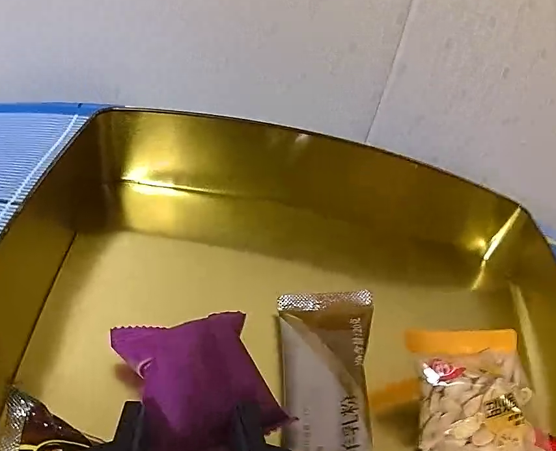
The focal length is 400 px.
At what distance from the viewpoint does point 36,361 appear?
0.136 meters

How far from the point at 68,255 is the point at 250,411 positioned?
0.432ft

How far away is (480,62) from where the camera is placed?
30.2 centimetres

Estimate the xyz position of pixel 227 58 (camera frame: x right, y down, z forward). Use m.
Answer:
(-0.035, -0.141, 0.313)

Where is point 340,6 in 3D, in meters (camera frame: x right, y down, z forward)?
(0.059, -0.176, 0.283)

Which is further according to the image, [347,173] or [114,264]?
[347,173]

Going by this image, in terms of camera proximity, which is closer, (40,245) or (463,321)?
(40,245)

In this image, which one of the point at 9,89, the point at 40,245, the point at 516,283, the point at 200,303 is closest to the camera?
the point at 40,245

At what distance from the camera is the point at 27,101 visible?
1.048ft

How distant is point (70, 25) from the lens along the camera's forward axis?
27.9cm

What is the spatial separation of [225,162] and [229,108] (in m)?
0.134

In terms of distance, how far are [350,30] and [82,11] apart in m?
0.215

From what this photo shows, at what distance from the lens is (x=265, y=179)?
9.26 inches

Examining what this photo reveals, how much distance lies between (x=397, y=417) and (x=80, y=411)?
5.38 inches

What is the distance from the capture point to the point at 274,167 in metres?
0.231

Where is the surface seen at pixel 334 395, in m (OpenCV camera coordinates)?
(0.024, 0.063, 0.142)

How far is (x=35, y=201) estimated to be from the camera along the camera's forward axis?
141 millimetres

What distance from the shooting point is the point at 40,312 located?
0.503ft

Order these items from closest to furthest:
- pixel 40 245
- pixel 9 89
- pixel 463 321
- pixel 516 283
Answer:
1. pixel 40 245
2. pixel 463 321
3. pixel 516 283
4. pixel 9 89

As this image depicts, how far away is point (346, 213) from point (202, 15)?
191 millimetres

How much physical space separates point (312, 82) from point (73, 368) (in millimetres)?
285

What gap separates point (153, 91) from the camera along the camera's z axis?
1.076 ft

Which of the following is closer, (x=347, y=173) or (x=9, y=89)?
(x=347, y=173)
